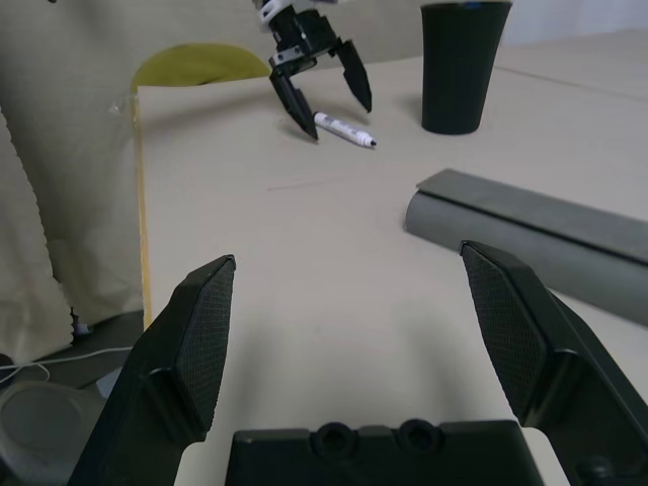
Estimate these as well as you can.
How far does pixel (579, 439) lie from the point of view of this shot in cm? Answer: about 7.7 centimeters
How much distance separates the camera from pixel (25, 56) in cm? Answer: about 81.0 centimeters
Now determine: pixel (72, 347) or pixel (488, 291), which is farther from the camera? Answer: pixel (72, 347)
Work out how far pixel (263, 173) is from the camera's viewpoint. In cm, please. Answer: about 34.3 centimeters
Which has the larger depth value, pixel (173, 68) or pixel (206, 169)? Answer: pixel (173, 68)
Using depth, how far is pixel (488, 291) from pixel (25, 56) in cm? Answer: about 103.5 centimeters
